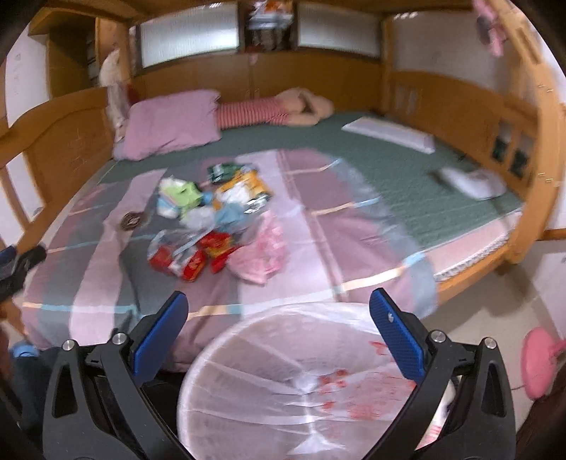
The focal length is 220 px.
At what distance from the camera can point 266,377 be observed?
28.8 centimetres

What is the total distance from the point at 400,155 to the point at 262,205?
2.262 feet

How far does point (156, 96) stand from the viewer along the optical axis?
113.5cm

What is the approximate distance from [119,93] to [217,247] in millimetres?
1292

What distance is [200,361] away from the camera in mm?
208

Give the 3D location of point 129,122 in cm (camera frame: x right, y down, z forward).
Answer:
(-76.8, -54.0, 80.6)

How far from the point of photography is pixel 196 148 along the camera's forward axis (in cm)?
87.5

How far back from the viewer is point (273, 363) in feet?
0.947

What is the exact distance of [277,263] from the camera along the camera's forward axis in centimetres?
34.8

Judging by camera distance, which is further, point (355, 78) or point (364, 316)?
point (355, 78)

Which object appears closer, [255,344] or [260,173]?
[255,344]

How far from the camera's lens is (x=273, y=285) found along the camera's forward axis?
336mm

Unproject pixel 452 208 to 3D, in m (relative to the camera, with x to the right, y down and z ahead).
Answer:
(0.507, -0.061, 0.494)

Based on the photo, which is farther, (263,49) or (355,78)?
(355,78)

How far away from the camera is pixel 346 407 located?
26.0 centimetres

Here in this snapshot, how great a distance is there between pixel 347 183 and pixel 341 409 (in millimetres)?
538

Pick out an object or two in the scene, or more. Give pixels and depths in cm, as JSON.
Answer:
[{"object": "lined bin", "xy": [297, 381], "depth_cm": 33.4}, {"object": "pink bag", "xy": [261, 255], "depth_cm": 34.7}]

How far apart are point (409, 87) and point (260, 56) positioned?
1.073 m
